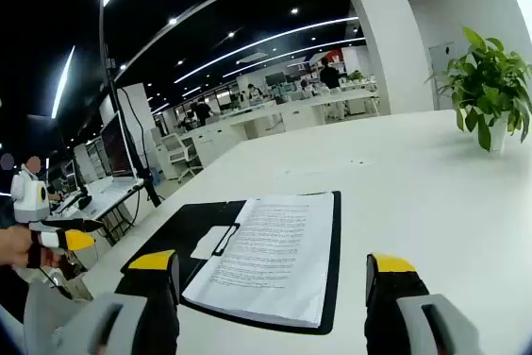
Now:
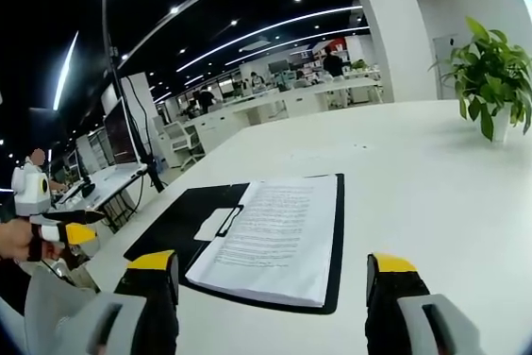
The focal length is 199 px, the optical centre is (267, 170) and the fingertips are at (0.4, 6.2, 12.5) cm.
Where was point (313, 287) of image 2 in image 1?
[309, 309]
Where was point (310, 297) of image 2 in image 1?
[306, 319]
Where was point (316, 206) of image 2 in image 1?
[312, 225]
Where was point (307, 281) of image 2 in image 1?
[303, 303]
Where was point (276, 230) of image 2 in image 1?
[273, 250]
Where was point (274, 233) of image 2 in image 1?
[270, 253]
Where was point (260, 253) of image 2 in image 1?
[257, 273]
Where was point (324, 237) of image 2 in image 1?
[319, 257]
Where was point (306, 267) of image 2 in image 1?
[302, 288]
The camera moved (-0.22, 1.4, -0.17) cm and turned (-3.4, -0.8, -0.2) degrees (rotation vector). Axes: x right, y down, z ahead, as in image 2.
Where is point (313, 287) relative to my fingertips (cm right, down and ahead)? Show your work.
Same point in image 1: (309, 309)
Lens distortion: too large to triangulate
Depth by eye ≈ 20.5 cm
Right of the camera ≈ 5.5 cm
Down from the camera ≈ 14.1 cm
From the fingertips = (right, down, depth) - fingertips = (5.5, 14.1, 20.5) - (0.4, 6.2, 12.5) = (5.1, 7.9, 8.0) cm
Is that point where the fingertips would close? no
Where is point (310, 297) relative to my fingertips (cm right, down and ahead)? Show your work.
Same point in image 1: (306, 319)
Lens distortion: too large to triangulate
Depth by eye ≈ 19.3 cm
Right of the camera ≈ 5.0 cm
Down from the camera ≈ 14.8 cm
From the fingertips = (right, down, depth) - fingertips = (5.0, 14.8, 19.3) - (0.4, 6.2, 12.5) = (4.6, 8.6, 6.8) cm
Is that point where the fingertips would close? no
